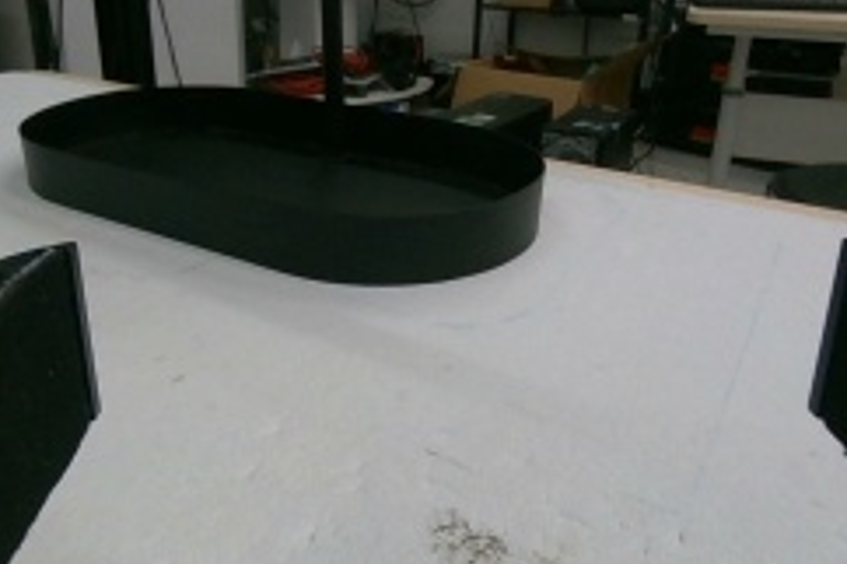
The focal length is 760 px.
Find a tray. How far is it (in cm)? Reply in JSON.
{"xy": [152, 152], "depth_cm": 46.8}
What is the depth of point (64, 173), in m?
0.370
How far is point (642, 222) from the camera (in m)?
0.367
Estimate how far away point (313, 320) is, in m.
0.277
